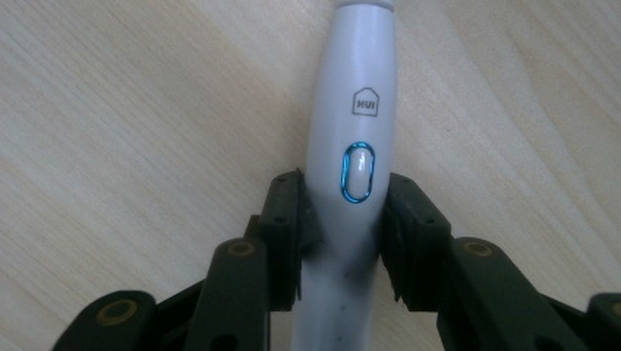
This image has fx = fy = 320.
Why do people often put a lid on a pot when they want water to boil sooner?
The lid traps heat and steam, so the water warms up faster.
Find the depth of the blue-ringed button at 359,171. Roughly is fine.
about 0.08 m
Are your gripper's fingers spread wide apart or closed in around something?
Closed in around something
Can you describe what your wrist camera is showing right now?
A slim white handle, which looks like an electric toothbrush, lies between two black gripper fingers. It has a small house-shaped logo and an oval button with a shiny blue rim. Behind it is a pale surface with a wood grain pattern.
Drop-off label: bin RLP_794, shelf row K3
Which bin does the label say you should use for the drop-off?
Bin RLP_794
Which is nearer to us in this shot, the toothbrush handle at 349,192 or the surface at 201,176?
the toothbrush handle at 349,192
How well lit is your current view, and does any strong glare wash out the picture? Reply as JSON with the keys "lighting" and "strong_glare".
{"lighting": "somewhat dim", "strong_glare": false}
